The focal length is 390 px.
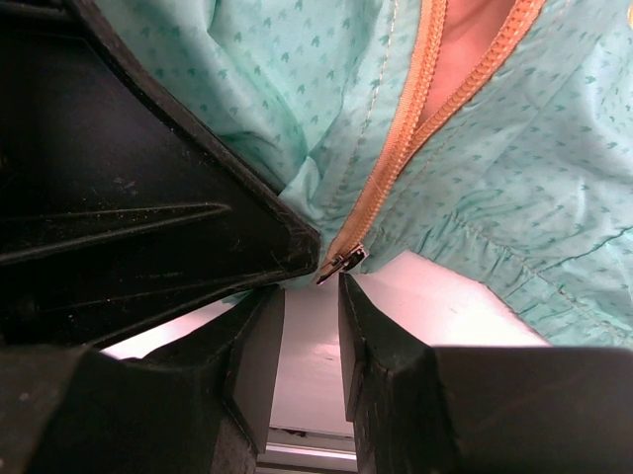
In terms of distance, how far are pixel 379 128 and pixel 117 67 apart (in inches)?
2.50

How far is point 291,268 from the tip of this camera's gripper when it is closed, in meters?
0.03

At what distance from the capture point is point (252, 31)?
11.0 centimetres

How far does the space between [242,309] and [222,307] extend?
1.89 inches

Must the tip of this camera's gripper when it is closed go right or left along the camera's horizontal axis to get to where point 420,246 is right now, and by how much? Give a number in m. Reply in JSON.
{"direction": "right", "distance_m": 0.042}

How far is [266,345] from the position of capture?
0.350 ft

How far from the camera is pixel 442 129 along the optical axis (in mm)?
107

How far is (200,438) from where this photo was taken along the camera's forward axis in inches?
2.36

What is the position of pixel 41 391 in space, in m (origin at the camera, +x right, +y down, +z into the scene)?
(-0.023, 0.013, 0.032)

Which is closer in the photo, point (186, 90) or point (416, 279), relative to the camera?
point (186, 90)

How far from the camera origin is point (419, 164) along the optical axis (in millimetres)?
116

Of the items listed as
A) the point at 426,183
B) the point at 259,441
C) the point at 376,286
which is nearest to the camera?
the point at 259,441

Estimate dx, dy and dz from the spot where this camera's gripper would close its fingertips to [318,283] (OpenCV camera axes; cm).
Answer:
(0.3, 0.0, -0.1)

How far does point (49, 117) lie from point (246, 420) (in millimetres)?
71

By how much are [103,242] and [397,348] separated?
0.215ft

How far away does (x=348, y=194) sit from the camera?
0.12m

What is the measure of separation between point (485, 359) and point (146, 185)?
0.08 m

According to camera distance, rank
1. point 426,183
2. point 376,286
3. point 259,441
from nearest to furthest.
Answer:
1. point 259,441
2. point 426,183
3. point 376,286

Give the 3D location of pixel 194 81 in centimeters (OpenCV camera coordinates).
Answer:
(-3.6, -4.2, 10.5)

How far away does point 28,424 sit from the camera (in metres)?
0.03

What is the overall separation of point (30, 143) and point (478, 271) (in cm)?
14.4

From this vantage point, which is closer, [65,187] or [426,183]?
[65,187]

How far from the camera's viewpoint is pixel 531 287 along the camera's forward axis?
15.0 centimetres

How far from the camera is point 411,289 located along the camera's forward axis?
6.18 inches

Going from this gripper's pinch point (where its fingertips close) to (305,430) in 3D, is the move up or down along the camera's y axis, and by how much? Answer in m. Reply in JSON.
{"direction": "down", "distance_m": 0.064}

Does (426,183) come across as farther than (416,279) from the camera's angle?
No

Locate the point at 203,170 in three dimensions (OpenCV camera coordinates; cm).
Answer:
(-2.9, -1.5, 9.1)
